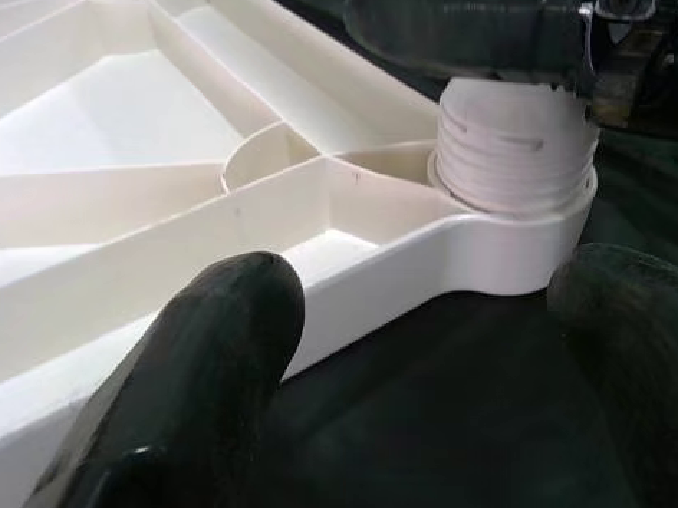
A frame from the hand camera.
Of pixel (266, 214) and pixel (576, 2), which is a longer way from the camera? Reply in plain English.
Pixel (266, 214) sits farther back.

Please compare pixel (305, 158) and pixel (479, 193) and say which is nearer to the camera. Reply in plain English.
That would be pixel (479, 193).

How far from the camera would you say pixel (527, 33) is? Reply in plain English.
Maybe 112 mm.

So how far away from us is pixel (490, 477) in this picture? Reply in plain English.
About 148 mm from the camera.

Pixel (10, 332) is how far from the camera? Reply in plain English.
Around 171 mm.

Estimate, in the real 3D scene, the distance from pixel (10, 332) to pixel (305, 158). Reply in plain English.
It comes to 104 mm.

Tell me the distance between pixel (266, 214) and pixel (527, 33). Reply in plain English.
About 106 mm.

